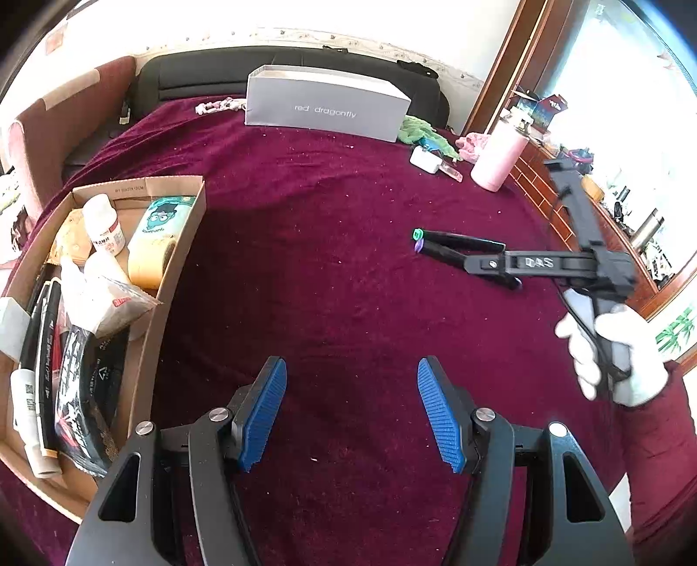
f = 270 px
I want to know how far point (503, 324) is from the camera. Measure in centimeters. ~24.5 cm.
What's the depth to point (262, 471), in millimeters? ~128 mm.
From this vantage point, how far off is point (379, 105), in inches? ~14.7 in.
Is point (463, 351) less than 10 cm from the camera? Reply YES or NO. NO.
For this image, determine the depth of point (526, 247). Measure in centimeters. ~35.3 cm.
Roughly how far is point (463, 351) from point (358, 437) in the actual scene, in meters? ~0.119 m.
